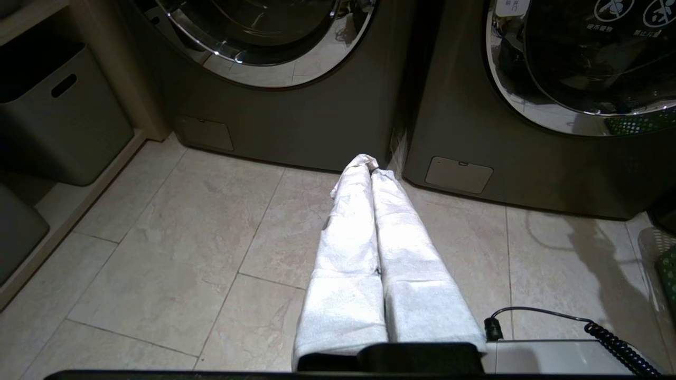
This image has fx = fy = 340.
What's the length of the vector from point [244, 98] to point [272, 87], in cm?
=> roughly 11.1 cm
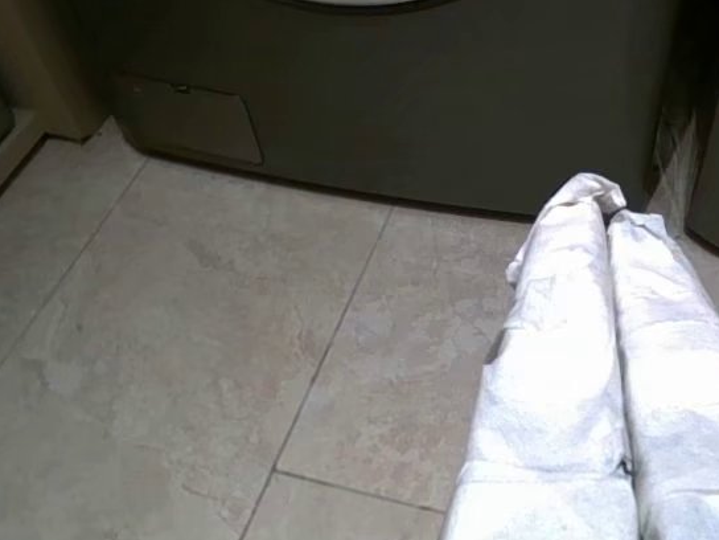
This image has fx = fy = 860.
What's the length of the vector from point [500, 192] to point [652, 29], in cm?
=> roughly 30.3 cm
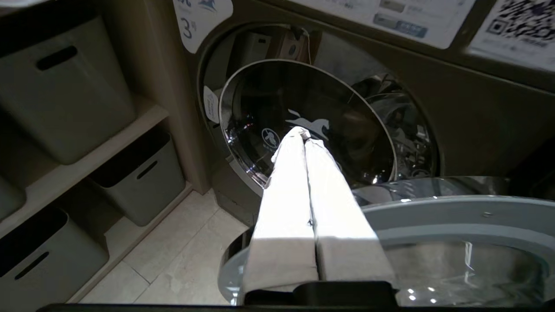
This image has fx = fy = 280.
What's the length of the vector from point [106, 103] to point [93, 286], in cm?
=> roughly 69.1 cm
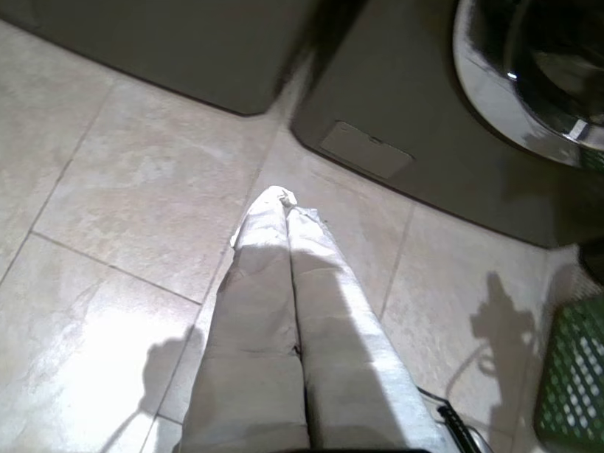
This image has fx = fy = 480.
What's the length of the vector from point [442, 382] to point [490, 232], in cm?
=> roughly 35.9 cm
